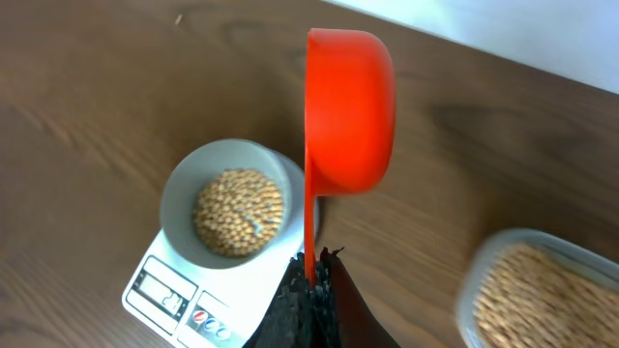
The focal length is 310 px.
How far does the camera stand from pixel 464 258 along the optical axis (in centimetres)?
31.8

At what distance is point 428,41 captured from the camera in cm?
40.4

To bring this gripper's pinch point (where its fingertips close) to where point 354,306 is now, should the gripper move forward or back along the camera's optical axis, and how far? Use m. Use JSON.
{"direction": "back", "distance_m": 0.031}

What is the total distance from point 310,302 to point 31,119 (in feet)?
1.802

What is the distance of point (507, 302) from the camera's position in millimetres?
254

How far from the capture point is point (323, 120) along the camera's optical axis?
0.098 meters

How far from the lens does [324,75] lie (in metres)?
0.099

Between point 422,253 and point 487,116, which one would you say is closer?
point 422,253

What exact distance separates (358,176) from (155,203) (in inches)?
13.44

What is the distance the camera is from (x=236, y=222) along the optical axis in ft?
1.017

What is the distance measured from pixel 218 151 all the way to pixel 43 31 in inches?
17.20

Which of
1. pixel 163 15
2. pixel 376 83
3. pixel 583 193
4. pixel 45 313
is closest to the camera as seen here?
pixel 376 83

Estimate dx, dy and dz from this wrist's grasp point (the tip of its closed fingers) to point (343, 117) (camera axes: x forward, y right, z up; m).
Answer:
(0.003, 0.012, 0.052)

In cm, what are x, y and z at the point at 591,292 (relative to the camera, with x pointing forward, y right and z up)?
(25.2, 23.1, -9.7)

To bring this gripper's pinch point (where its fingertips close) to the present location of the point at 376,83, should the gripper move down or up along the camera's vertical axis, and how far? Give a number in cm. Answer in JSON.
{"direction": "up", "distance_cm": 6.3}

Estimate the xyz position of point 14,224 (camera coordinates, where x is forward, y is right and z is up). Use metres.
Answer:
(0.392, -0.369, -0.066)

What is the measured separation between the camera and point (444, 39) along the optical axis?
402 millimetres

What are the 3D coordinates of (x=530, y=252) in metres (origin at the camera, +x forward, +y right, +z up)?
(0.259, 0.187, -0.067)

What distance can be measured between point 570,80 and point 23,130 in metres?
0.713

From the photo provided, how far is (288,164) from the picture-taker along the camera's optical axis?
13.16 inches

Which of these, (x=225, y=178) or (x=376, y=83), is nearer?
(x=376, y=83)

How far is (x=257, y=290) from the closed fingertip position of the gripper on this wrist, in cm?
23.6

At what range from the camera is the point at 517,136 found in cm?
35.1

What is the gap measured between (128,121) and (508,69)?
49.1cm

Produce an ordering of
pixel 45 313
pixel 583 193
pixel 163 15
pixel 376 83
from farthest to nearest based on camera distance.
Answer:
1. pixel 163 15
2. pixel 45 313
3. pixel 583 193
4. pixel 376 83

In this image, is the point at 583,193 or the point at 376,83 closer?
the point at 376,83

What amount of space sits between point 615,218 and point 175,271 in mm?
453
